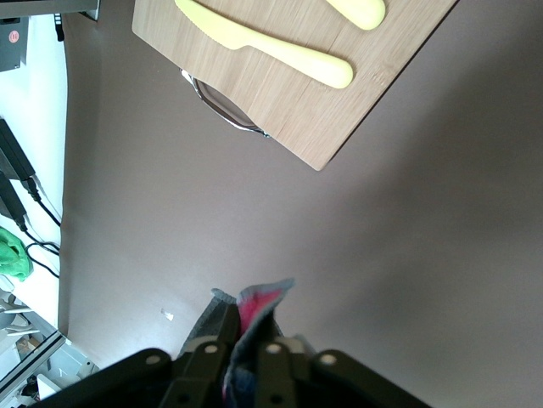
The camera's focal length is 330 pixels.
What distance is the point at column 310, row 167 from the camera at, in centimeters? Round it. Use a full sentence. The depth of the point at column 310, row 167 is 33 centimeters.
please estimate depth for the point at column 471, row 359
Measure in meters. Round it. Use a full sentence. The point at column 471, row 359 has a depth from the camera of 0.37 meters.
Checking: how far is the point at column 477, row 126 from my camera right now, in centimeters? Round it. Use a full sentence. The distance from the camera to the point at column 477, row 126 is 25 centimeters.
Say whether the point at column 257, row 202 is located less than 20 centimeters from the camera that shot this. nope
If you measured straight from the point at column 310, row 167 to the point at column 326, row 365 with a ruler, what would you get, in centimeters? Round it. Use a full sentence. distance from the point at column 310, row 167 to the point at column 326, row 365 is roughly 24 centimeters
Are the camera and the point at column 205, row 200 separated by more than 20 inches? nope
